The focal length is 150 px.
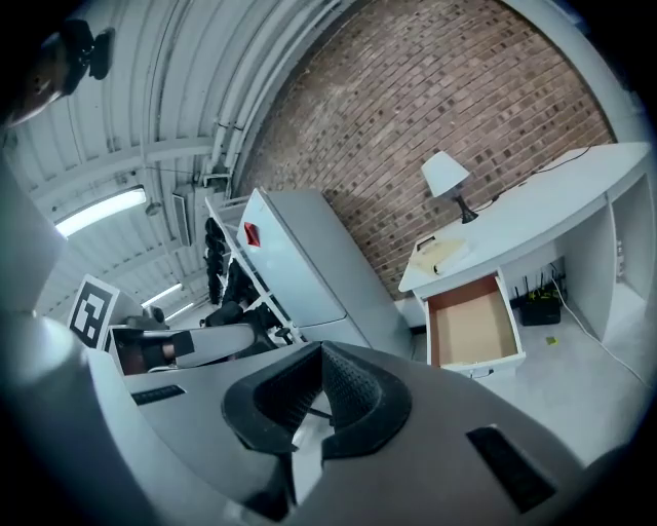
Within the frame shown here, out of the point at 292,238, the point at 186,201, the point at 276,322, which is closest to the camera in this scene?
the point at 292,238

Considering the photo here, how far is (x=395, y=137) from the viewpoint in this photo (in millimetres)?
772

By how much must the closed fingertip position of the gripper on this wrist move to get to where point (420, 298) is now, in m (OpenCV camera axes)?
(0.395, 0.088, 0.470)

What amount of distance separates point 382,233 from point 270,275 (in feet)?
2.831

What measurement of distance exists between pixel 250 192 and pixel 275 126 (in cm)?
86.8

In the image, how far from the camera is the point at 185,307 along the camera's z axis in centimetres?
413.1

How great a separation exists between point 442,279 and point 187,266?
4919mm

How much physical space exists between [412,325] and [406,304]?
0.215 m

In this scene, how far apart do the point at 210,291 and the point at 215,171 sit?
1909mm

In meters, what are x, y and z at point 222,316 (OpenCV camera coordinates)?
(-0.901, 0.458, 1.167)

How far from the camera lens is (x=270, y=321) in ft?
3.686

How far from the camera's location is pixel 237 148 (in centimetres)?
129.9

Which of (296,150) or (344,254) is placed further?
(296,150)

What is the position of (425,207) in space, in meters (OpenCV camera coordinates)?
(0.636, -0.367, 0.865)

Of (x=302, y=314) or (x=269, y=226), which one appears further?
(x=302, y=314)

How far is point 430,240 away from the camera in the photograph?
756 mm

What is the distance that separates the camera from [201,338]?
4.23 inches

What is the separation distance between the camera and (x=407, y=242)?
1.029 m

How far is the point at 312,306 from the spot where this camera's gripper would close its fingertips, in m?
0.829

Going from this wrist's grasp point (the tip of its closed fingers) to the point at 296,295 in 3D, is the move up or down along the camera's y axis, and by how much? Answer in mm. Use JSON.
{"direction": "down", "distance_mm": 144}

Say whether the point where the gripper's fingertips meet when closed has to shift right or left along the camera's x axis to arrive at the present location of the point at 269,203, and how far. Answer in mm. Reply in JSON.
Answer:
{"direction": "left", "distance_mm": 302}

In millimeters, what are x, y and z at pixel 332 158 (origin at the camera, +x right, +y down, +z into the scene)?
(46, -813, 1064)

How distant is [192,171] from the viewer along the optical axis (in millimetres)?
1480

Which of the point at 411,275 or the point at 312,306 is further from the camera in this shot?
the point at 312,306

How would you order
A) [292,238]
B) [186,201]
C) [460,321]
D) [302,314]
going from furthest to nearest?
1. [186,201]
2. [302,314]
3. [292,238]
4. [460,321]

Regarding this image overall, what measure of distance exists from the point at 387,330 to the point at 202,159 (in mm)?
2744

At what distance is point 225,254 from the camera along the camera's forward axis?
1372 millimetres
